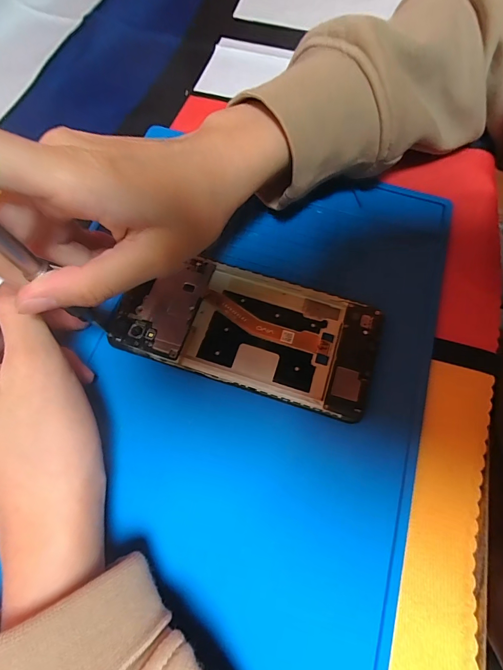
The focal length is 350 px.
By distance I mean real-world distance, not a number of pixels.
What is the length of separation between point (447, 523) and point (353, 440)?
0.193 feet

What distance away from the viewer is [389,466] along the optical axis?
0.597 feet

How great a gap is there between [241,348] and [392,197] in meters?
0.158

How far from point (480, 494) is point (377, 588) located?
0.234 ft

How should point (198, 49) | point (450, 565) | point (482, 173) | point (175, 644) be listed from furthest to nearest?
point (198, 49) > point (482, 173) > point (450, 565) > point (175, 644)

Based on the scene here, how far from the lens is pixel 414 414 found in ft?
0.625

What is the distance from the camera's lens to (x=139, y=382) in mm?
197

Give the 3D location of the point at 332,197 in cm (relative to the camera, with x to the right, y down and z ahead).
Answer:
(5.7, -9.8, 24.8)

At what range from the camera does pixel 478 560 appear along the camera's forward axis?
0.552 feet

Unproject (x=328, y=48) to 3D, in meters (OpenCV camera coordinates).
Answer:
(0.045, -0.165, 0.201)

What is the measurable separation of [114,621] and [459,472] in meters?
0.170

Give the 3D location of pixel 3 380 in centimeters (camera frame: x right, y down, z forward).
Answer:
(-9.8, 1.8, 13.8)

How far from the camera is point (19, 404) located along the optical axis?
13.5 centimetres

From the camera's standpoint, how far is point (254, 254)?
22.9cm

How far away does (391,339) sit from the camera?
0.200m

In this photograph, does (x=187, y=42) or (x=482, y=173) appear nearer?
(x=482, y=173)

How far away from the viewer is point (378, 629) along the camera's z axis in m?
0.155

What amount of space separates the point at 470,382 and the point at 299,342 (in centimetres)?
10.1

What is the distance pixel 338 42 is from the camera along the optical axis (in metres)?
0.198

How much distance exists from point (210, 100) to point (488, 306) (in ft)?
0.849

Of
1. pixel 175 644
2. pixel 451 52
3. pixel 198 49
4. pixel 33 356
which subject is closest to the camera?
pixel 175 644

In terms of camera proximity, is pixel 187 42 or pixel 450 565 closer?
pixel 450 565

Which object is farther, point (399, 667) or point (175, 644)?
point (399, 667)
